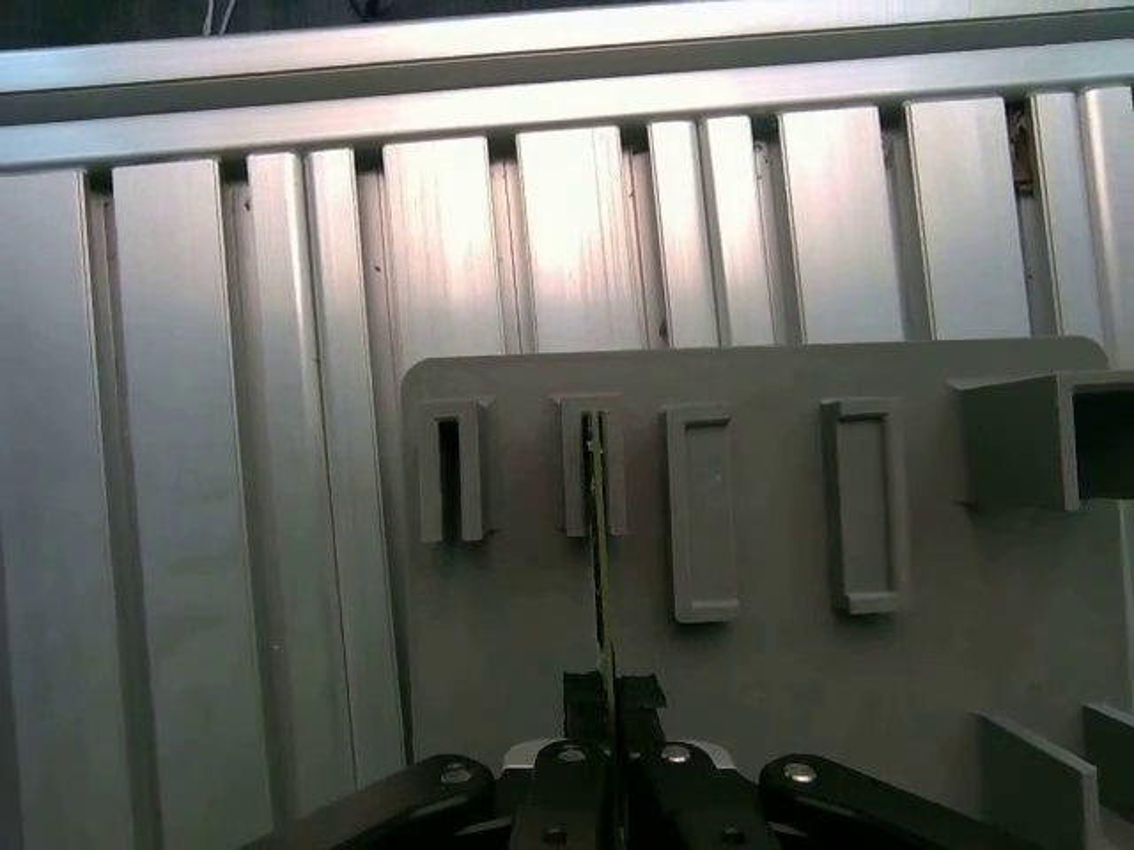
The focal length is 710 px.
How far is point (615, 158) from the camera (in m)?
0.210
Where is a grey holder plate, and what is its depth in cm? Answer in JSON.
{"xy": [844, 594], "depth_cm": 19.2}
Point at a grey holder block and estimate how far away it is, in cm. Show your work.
Position in the image: (863, 459)
Edge pixels: (860, 399), (873, 613)
Size in the image = √((873 - 860)² + (613 - 399)²) = 214 px
Real size ≈ 5.8 cm
Distance = focal length × real size / size in the image = 710 × 5.8 / 214 = 19.2 cm
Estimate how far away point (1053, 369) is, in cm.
20.3
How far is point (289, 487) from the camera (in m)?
0.205
